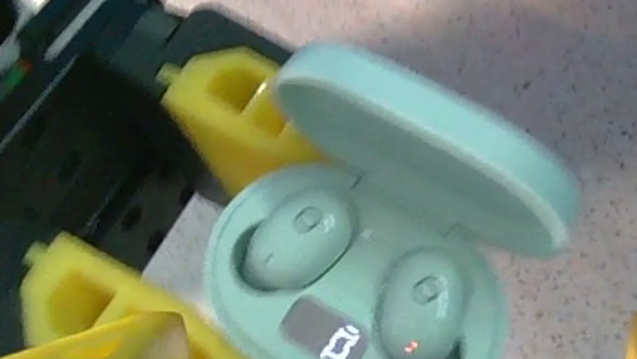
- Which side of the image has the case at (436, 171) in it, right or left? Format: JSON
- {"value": "right"}
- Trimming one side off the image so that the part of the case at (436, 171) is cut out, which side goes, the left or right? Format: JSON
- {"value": "right"}
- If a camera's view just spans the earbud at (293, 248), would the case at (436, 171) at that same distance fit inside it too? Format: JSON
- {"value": "no"}
